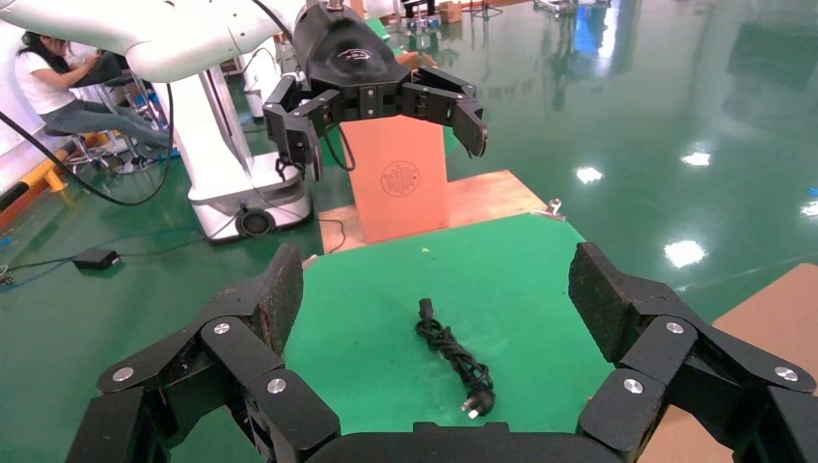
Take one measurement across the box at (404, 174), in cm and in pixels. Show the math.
Actual size ≈ 29.4 cm
Edges: (352, 183), (444, 168)
Size in pixels = √((444 − 352)² + (183 − 168)²) = 93 px
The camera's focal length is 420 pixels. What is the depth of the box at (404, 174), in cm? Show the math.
Distance from the camera = focal length × actual size ÷ size in pixels = 420 × 29.4 ÷ 93 = 132.8 cm
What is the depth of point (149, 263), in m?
1.63
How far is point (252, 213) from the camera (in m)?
1.62
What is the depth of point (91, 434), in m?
0.07
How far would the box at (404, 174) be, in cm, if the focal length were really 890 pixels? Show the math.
Distance from the camera = focal length × actual size ÷ size in pixels = 890 × 29.4 ÷ 93 = 281.4 cm
